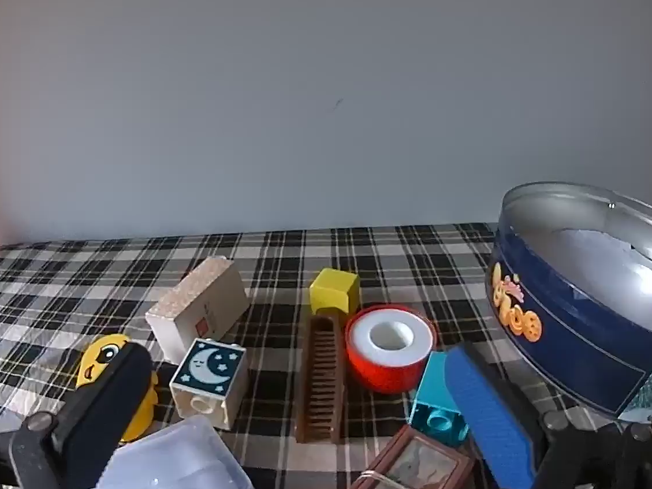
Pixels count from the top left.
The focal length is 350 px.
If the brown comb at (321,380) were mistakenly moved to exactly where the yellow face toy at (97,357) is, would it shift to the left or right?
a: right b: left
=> b
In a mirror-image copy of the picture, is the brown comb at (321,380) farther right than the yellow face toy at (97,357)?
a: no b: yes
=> a
